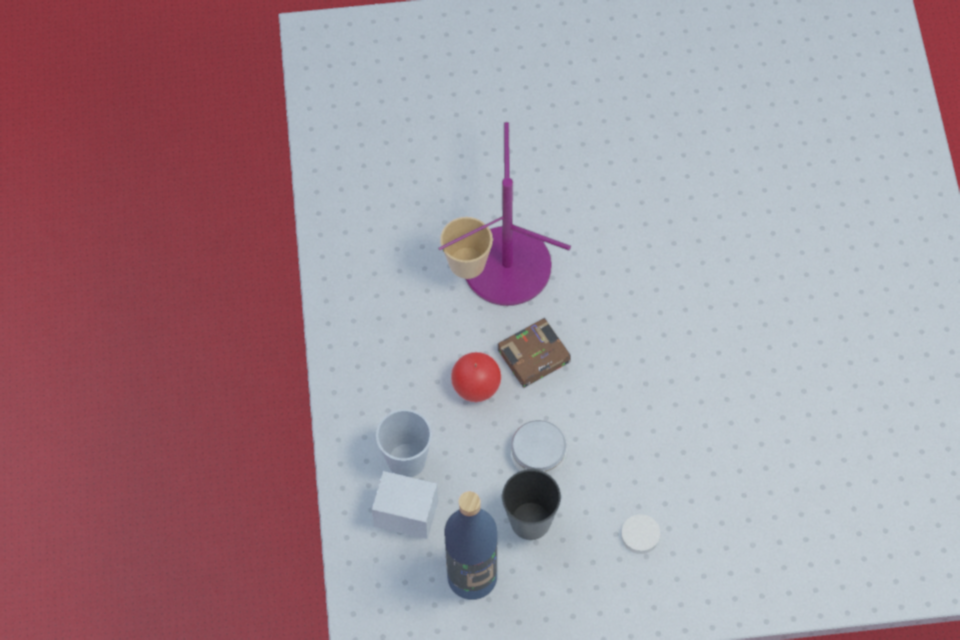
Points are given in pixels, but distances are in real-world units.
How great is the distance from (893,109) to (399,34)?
2.765 ft

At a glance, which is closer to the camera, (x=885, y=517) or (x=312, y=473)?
(x=885, y=517)

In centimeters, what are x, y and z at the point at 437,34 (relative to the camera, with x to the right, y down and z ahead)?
(-7.3, -48.7, 364.3)

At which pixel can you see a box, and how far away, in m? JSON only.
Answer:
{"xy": [534, 352], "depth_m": 3.339}

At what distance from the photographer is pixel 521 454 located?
3.25m

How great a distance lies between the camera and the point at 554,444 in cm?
326.2

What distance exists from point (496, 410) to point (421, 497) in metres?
0.22

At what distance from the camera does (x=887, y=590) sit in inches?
125.50

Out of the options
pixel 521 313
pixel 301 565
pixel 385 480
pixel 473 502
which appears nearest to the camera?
pixel 473 502

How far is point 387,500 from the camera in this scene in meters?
3.18

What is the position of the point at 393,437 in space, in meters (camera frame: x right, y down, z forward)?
(-0.132, 0.180, 3.269)

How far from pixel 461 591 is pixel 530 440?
262mm

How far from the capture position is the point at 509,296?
133.87 inches

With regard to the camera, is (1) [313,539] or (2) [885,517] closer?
(2) [885,517]

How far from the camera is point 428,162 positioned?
3.53m

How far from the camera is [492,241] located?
3.44m

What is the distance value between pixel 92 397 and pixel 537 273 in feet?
4.35

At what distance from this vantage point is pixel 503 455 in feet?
10.80
